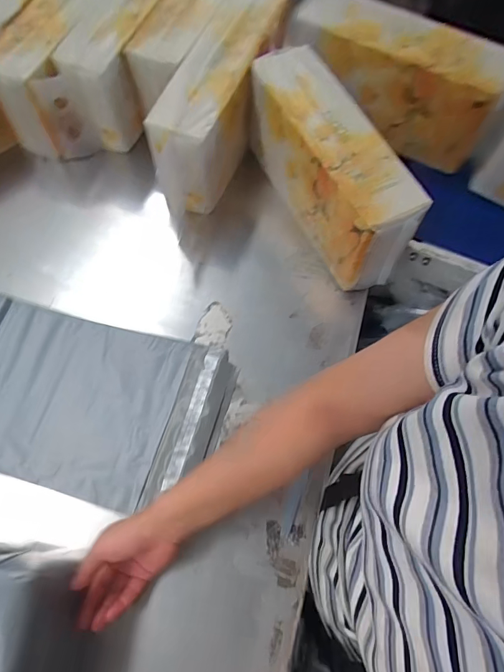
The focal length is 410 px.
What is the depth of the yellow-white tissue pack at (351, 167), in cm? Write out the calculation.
Edges: (257, 59), (393, 266)
Real size ≈ 34.9 cm
Apparent size = √((393 − 257)² + (266 − 59)²) = 248 px
Depth = focal length × real size ÷ apparent size = 410 × 34.9 ÷ 248 = 57.7 cm
